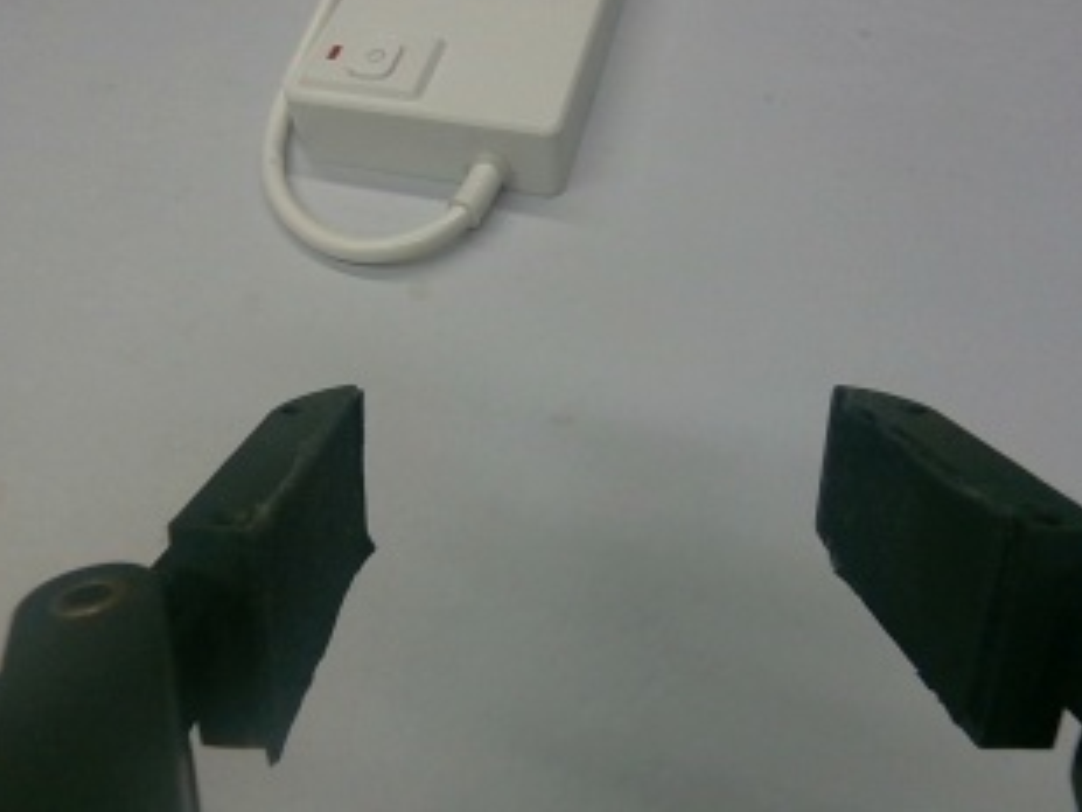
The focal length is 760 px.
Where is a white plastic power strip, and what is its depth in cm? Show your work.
Pixel: (446, 68)
Edge pixels: (271, 117), (583, 117)
Apparent size = 583 − 271 = 312 px
Real size ≈ 10.2 cm
Distance from the camera = focal length × real size / apparent size = 760 × 10.2 / 312 = 24.8 cm
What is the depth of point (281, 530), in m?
0.07
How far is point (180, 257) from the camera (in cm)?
22.9
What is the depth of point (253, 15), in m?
0.29
